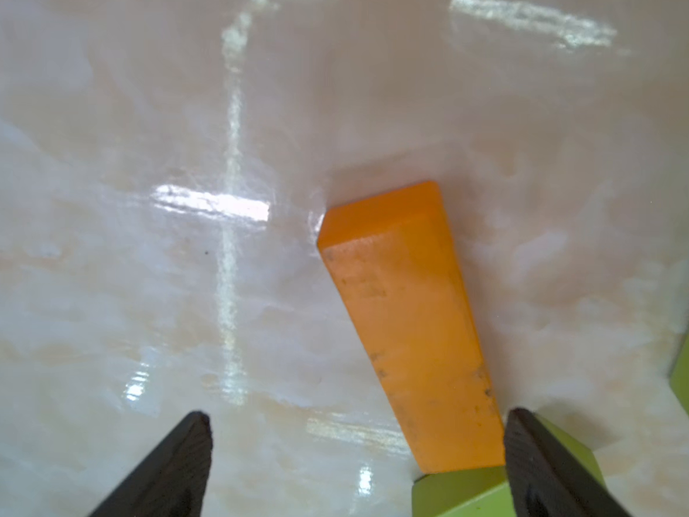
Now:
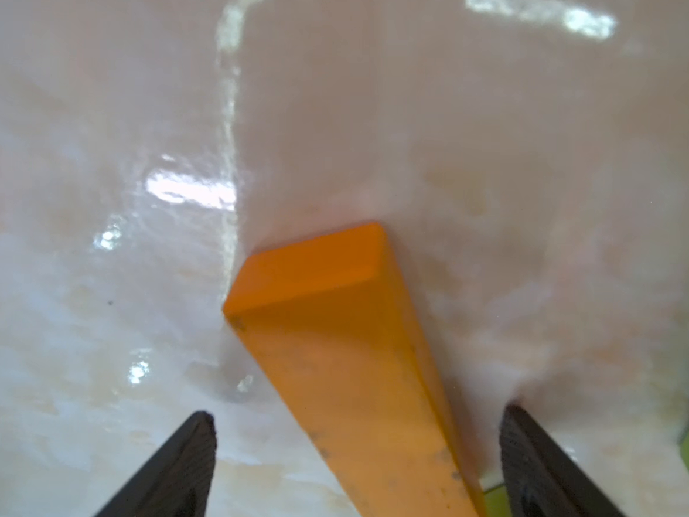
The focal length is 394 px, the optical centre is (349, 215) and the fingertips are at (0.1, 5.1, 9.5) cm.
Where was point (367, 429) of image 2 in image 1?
[419, 346]
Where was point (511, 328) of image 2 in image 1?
[534, 271]
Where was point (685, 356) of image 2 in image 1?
[671, 295]
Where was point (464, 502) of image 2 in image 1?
[493, 419]
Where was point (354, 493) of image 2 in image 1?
[402, 413]
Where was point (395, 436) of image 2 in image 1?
[440, 357]
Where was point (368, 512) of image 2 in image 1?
[411, 432]
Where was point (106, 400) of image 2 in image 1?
[186, 345]
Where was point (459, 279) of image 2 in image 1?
[493, 229]
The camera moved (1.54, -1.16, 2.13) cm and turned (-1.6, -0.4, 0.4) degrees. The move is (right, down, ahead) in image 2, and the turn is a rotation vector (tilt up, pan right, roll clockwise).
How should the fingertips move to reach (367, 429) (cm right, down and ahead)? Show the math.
In image 1: (419, 346)
Lens distortion: small
Without the rotation = (419, 346) rotated by (1.6, 0.4, -0.4) degrees = (422, 334)
Parallax in y = 334 - 429 = -95 px
Pixels from centre = 334 - 215 = 119 px
Depth = (focal length * move down - pixels from centre * move ahead) / parallax = (394 * (-1.16) - 119 * 2.13) / (-95) = (-457.04 - 253.47) / (-95) = -710.51 / (-95) = 7.5 cm
Right of the camera ~ 0.3 cm
Down from the camera ~ 3.8 cm
Offset = (right, down, depth) - fingertips = (0.3, 3.8, 7.5) - (0.1, 5.1, 9.5) = (0.2, -1.3, -2.0) cm
Would the fingertips close on that exact spot? no
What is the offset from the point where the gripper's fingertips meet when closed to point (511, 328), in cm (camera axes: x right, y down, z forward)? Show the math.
In image 1: (534, 271)
Lens distortion: small
Without the rotation = (534, 271) rotated by (1.6, 0.4, -0.4) degrees = (537, 259)
Parallax in y = 259 - 328 = -69 px
Pixels from centre = 259 - 215 = 44 px
Depth = (focal length * move down - pixels from centre * move ahead) / parallax = (394 * (-1.16) - 44 * 2.13) / (-69) = (-457.04 - 93.72) / (-69) = -550.76 / (-69) = 8.0 cm
Right of the camera ~ 3.3 cm
Down from the camera ~ 2.1 cm
Offset = (right, down, depth) - fingertips = (3.3, 2.1, 8.0) - (0.1, 5.1, 9.5) = (3.2, -3.0, -1.5) cm
Would the fingertips close on that exact spot? no
